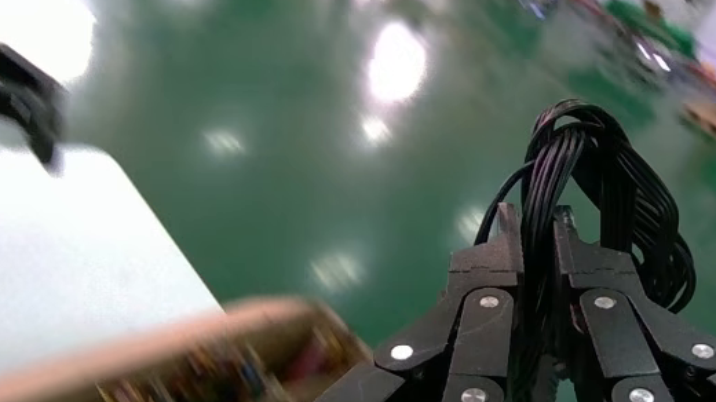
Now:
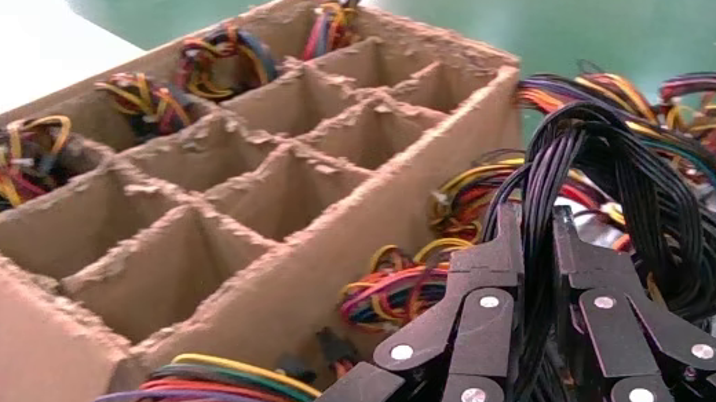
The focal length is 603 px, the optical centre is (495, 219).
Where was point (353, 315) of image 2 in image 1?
out of view
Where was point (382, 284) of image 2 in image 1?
out of view
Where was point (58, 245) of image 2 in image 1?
out of view
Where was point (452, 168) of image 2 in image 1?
out of view
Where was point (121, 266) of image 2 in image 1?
out of view
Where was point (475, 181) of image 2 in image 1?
out of view
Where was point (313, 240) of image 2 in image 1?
out of view
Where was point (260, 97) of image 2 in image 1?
out of view
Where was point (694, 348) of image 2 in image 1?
on the gripper
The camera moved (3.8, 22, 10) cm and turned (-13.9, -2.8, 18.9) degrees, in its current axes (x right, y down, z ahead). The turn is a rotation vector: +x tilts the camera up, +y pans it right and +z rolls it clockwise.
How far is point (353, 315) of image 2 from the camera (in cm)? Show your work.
Same point in image 1: out of view, so can't triangulate
Depth by eye ≈ 34.6 cm
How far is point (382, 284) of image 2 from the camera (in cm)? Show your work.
Same point in image 1: out of view, so can't triangulate
Depth by eye ≈ 33.3 cm
